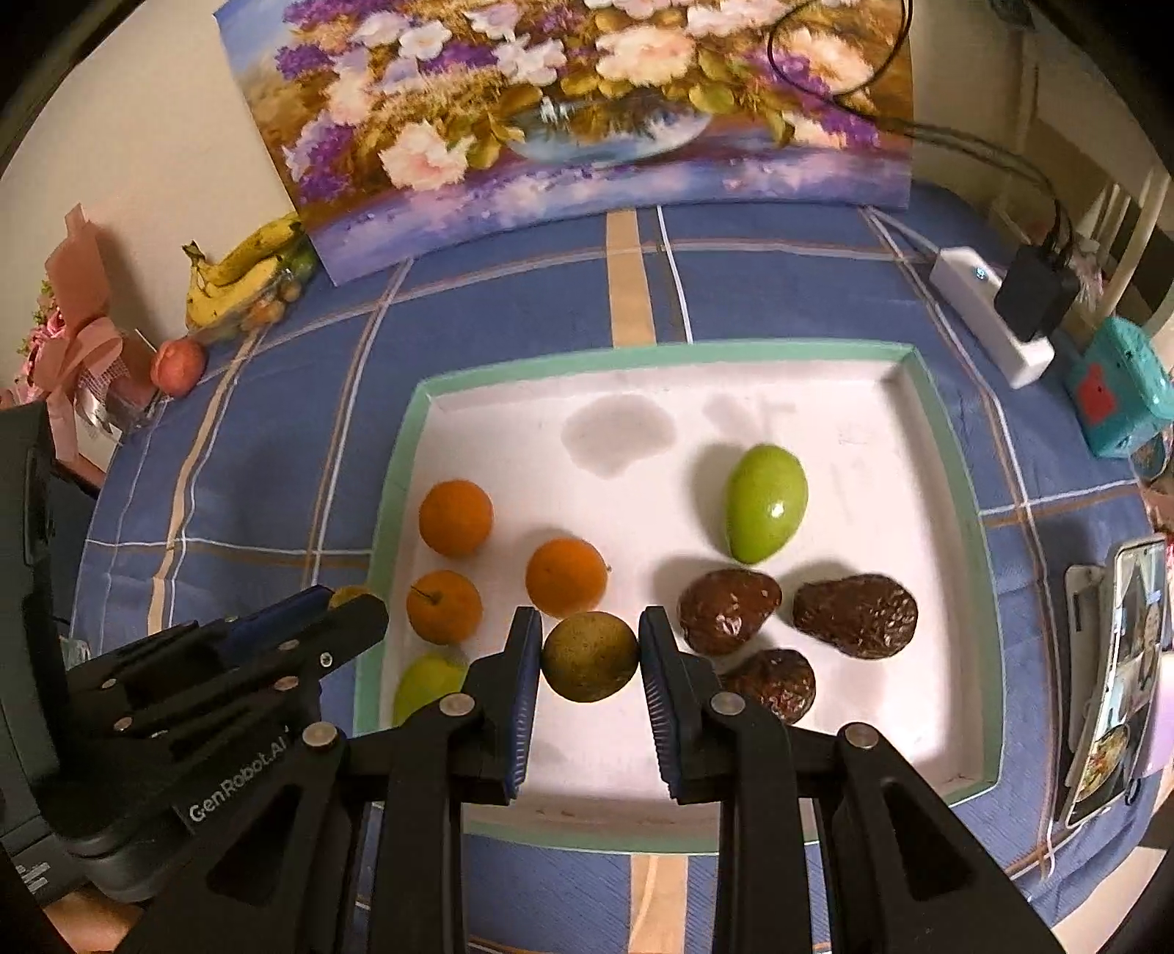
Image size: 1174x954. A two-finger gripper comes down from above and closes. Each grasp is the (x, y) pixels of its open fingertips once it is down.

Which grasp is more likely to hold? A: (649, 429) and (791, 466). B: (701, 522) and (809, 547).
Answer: B

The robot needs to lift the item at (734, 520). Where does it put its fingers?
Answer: [[700, 503], [818, 531]]

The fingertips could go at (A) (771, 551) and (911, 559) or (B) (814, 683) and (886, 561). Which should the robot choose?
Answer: B

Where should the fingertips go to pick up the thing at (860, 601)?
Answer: [[839, 559], [847, 688]]

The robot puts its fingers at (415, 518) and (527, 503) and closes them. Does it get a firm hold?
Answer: Yes

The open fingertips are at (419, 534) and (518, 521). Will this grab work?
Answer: Yes

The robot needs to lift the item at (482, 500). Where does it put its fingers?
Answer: [[417, 537], [521, 518]]

